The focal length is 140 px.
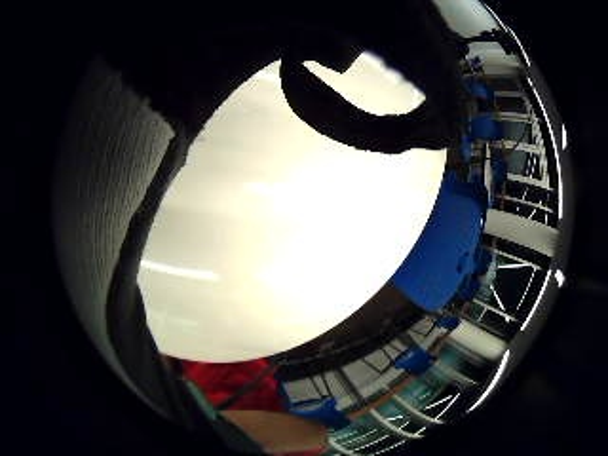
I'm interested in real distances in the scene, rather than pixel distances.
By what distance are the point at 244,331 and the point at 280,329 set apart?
4.7 centimetres

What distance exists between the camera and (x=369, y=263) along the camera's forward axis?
181mm

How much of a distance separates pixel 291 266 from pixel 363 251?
9.2 centimetres

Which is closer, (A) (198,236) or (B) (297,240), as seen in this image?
(A) (198,236)

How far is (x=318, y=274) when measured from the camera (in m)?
0.15

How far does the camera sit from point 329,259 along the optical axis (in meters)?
0.15

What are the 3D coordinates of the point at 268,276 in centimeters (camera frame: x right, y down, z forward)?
(-3.8, 5.4, 12.8)

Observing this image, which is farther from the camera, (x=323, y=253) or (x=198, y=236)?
(x=323, y=253)

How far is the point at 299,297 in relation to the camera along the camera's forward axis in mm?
151

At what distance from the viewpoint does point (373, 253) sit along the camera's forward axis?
17.8 cm

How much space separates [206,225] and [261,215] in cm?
4.3

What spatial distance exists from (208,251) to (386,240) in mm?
205

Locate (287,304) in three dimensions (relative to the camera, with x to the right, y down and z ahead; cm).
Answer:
(-2.4, 9.8, 14.8)

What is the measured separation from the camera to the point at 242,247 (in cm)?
11.0

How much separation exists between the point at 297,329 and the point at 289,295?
0.244 ft

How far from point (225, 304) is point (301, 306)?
0.09 meters

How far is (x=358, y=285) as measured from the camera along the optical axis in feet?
0.61

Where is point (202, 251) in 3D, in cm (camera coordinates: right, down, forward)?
(-8.5, 2.6, 9.6)

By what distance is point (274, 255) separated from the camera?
0.12 meters

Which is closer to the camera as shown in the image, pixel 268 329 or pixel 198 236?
pixel 198 236

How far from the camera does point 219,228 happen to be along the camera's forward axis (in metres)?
0.10
